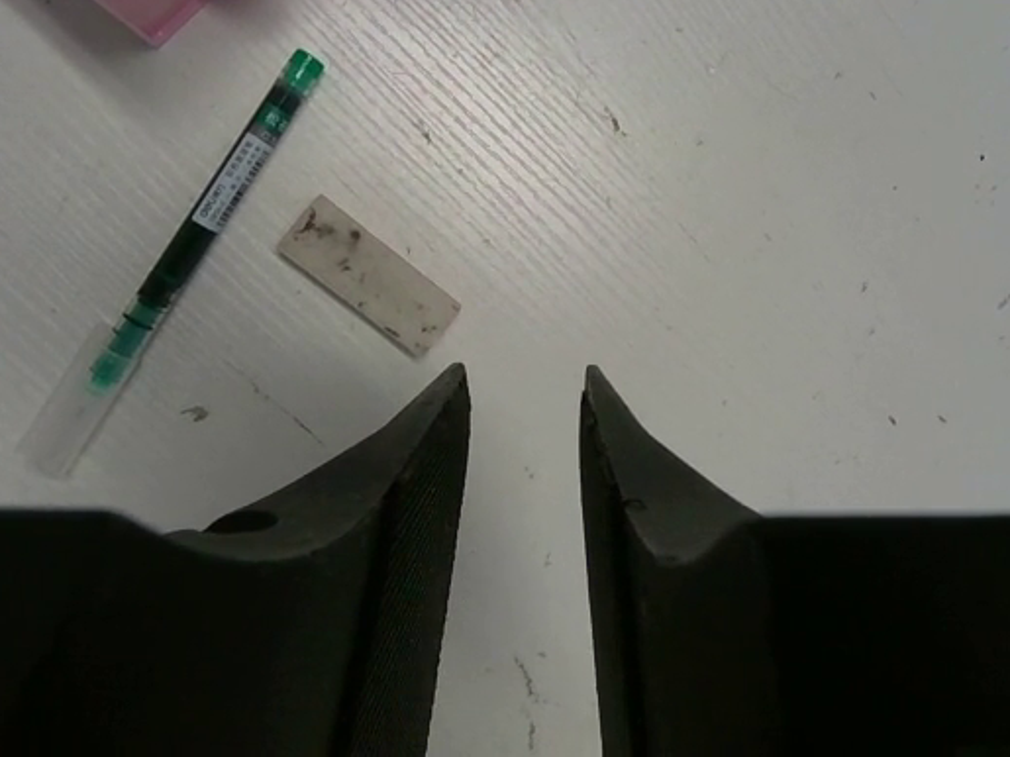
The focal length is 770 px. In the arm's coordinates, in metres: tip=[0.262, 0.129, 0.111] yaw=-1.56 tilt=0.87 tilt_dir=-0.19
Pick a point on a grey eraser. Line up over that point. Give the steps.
Grey eraser: pixel (369, 277)
Spot straight below the gripper: (465, 335)
Error right in the image ~ -0.030 m
Error up in the image ~ 0.019 m
Image right, in the arm's axes = (cos(yaw), sin(yaw)) = (cos(-1.56), sin(-1.56)) = (0.011, -1.000)
Image up, in the arm's axes = (-sin(yaw), cos(yaw)) = (1.000, 0.011)
Move = error right * image right + error up * image up = -0.030 * (0.011, -1.000) + 0.019 * (1.000, 0.011) = (0.019, 0.030) m
New position = tip + move = (0.262, 0.129) + (0.019, 0.030) = (0.281, 0.159) m
Length of the move = sqrt(0.019**2 + 0.030**2) = 0.036 m
Lined up to begin with (within 0.02 m)? 0.036 >= 0.02, so no
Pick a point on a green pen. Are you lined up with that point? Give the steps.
Green pen: pixel (202, 238)
Spot straight below the gripper: (465, 335)
Error right in the image ~ -0.077 m
Error up in the image ~ 0.030 m
Image right, in the arm's axes = (cos(yaw), sin(yaw)) = (cos(-1.56), sin(-1.56)) = (0.011, -1.000)
Image up, in the arm's axes = (-sin(yaw), cos(yaw)) = (1.000, 0.011)
Move = error right * image right + error up * image up = -0.077 * (0.011, -1.000) + 0.030 * (1.000, 0.011) = (0.029, 0.077) m
New position = tip + move = (0.262, 0.129) + (0.029, 0.077) = (0.291, 0.206) m
Length of the move = sqrt(0.029**2 + 0.077**2) = 0.082 m
Lined up (within 0.02 m)? 0.082 >= 0.02, so no
